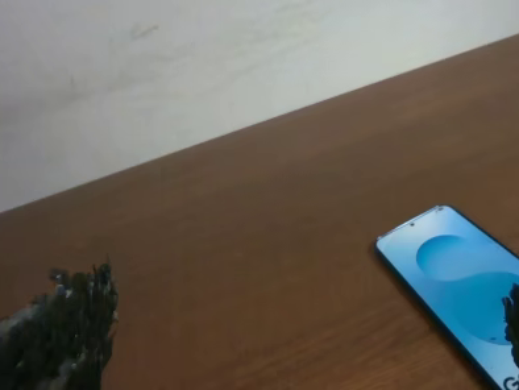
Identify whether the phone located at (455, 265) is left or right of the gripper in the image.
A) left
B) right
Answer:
B)
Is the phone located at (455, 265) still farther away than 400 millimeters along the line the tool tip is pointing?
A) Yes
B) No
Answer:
B)
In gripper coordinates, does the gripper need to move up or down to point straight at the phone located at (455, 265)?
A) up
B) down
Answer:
B)
